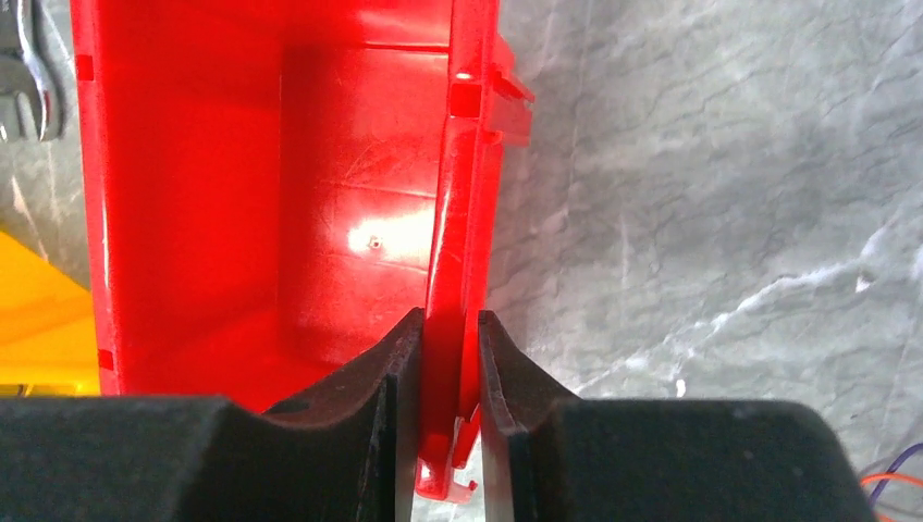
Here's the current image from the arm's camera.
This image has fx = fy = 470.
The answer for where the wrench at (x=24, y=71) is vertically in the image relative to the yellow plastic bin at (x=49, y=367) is up.
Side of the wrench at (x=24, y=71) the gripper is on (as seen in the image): right
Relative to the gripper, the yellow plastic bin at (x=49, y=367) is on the left.
